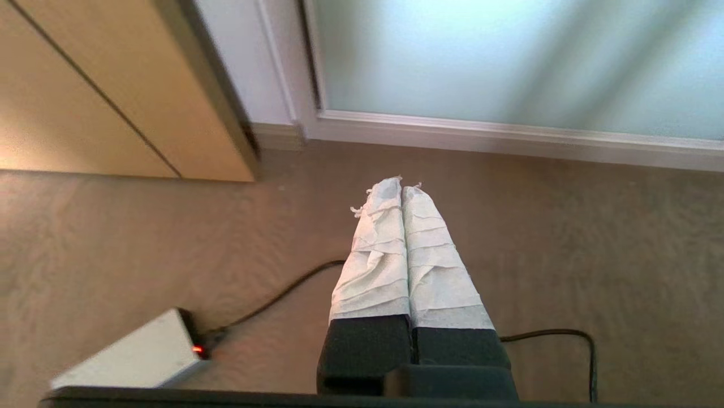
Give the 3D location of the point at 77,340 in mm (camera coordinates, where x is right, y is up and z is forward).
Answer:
(-519, -239, 651)

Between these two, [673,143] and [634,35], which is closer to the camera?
[634,35]

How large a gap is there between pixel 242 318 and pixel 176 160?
0.32 m

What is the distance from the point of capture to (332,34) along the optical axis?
58.2cm

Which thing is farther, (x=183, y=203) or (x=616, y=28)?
(x=183, y=203)

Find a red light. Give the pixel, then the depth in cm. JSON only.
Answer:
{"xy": [198, 350], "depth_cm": 61.2}

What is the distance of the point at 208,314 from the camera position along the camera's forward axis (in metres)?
0.67

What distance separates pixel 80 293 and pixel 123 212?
172 millimetres

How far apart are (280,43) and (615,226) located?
29.27 inches

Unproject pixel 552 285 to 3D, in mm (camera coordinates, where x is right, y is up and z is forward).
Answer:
(364, -150, 707)

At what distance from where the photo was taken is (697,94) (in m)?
0.63

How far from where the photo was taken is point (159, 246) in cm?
72.4

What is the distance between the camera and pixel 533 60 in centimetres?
59.8

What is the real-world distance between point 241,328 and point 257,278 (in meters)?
0.09

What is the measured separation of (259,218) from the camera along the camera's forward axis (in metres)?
0.75

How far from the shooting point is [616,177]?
2.644ft

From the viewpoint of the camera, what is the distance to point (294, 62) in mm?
616

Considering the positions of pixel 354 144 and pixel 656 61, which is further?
pixel 354 144
